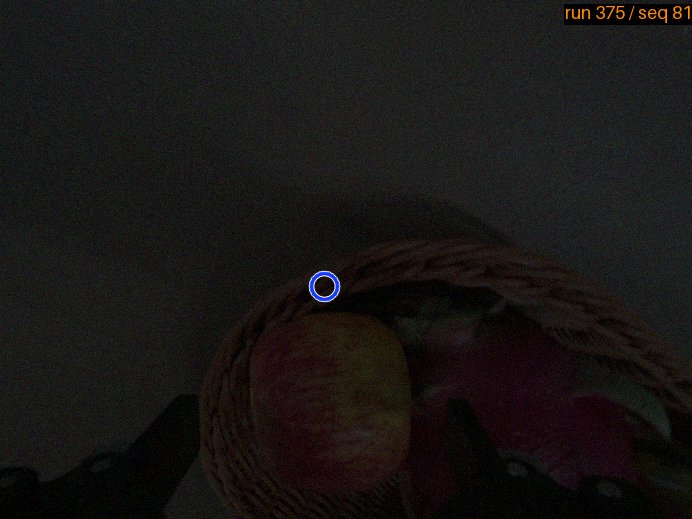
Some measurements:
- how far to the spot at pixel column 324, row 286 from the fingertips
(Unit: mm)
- 55 millimetres.
